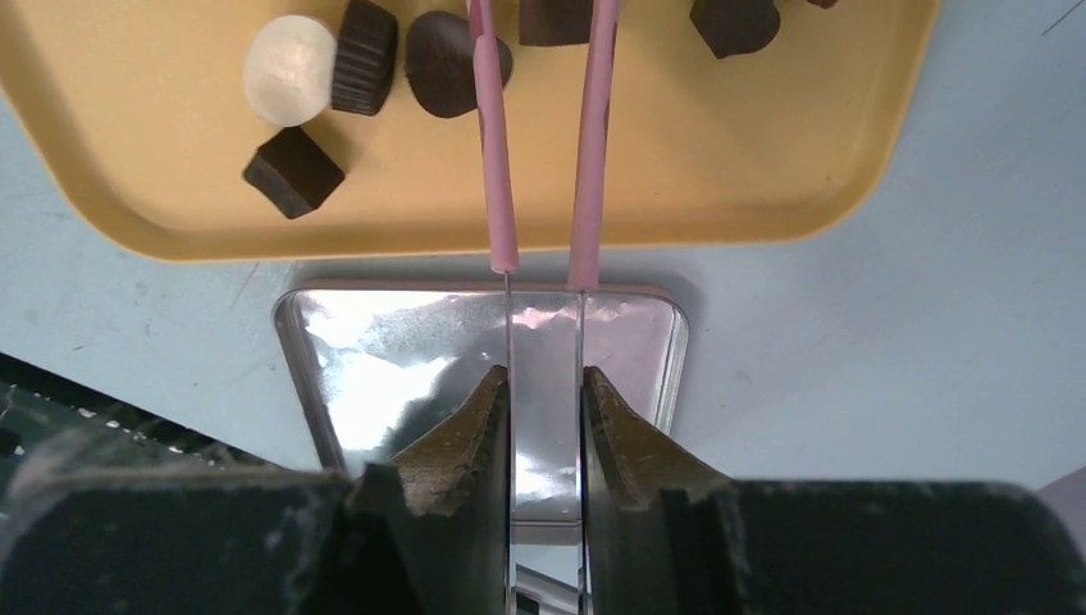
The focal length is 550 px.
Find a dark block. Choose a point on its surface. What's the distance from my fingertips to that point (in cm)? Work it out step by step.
Where the fingertips would meet: pixel (544, 374), depth ~ 14.9 cm
Dark block: pixel (293, 172), depth ~ 19.1 cm
Forward = object depth - fingertip depth = 19.1 - 14.9 = 4.2 cm
Right of the fingertips ~ -8.7 cm
Down from the fingertips ~ -6.5 cm
Total distance = sqrt(forward**2 + right**2 + down**2) = sqrt(4.2**2 + (-8.7)**2 + (-6.5)**2) = 11.6 cm
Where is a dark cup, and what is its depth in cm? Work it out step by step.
Location: (365, 57)
Edges: (337, 53), (395, 62)
Span in pixels = sqrt((395 - 337)**2 + (62 - 53)**2) = 59 px
Actual span ~ 1.8 cm
Depth = focal length * actual span / span in pixels = 550 * 1.8 / 59 = 16.8 cm
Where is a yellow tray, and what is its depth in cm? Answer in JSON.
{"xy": [154, 218], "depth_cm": 22.5}
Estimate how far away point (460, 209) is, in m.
0.22
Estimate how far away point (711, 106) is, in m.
0.20
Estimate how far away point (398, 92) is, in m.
0.20
